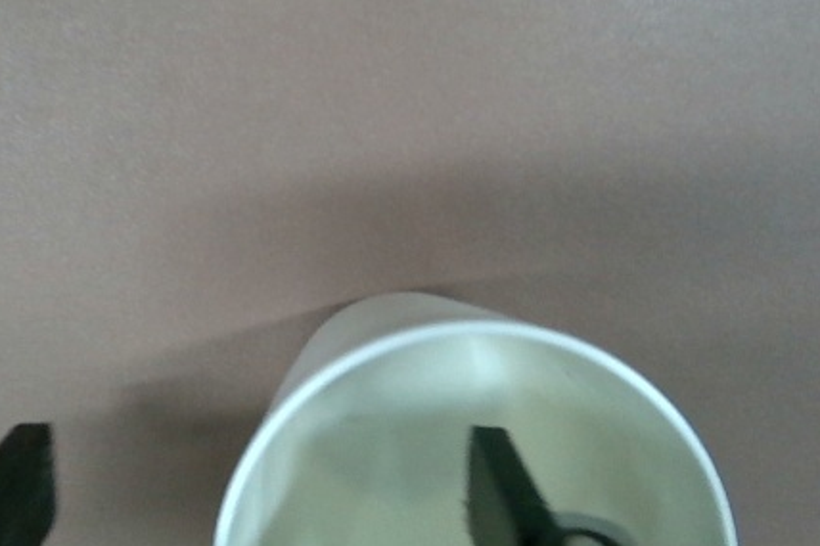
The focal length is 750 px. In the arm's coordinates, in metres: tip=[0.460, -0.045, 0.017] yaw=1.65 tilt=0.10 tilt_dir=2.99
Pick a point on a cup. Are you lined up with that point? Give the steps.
Cup: at (341, 527)
Going straight down, the gripper lands at: (260, 471)
Offset right in the image: about 0.018 m
Offset up in the image: about -0.021 m
Image right, in the arm's axes = (cos(yaw), sin(yaw)) = (cos(1.65), sin(1.65)) = (-0.079, 0.997)
Image up, in the arm's axes = (-sin(yaw), cos(yaw)) = (-0.997, -0.079)
Move = offset right * image right + offset up * image up = 0.018 * (-0.079, 0.997) + (-0.021) * (-0.997, -0.079) = (0.020, 0.020) m
Goal = tip + move = (0.460, -0.045) + (0.020, 0.020) = (0.480, -0.025) m
Length of the move = sqrt(0.020^2 + 0.020^2) = 0.028 m
Lined up (within 0.02 m)? 0.028 >= 0.02, so no
